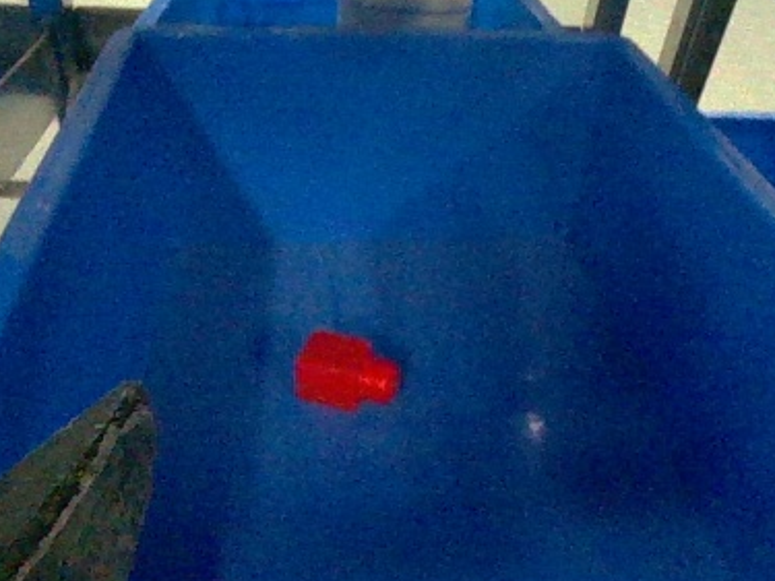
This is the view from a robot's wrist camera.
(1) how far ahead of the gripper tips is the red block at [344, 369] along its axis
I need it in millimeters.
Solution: 304 mm
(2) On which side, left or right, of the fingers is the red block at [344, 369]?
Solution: left
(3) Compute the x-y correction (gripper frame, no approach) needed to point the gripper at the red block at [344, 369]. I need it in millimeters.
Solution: 60 mm to the left and 248 mm down
